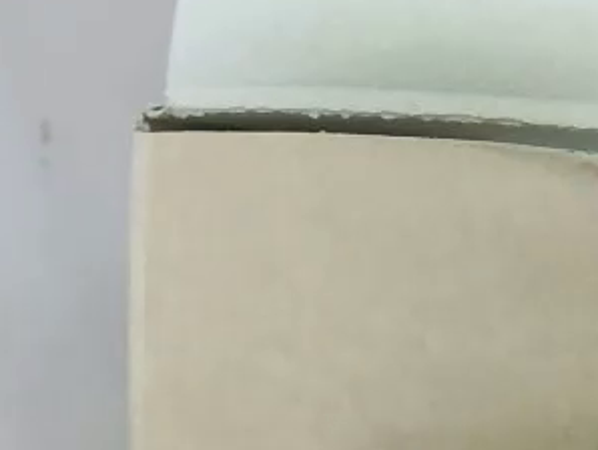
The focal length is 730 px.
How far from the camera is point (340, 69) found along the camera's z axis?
0.592 feet

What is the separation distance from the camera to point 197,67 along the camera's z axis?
18.6 cm

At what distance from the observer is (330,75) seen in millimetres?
181

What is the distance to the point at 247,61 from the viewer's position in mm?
184
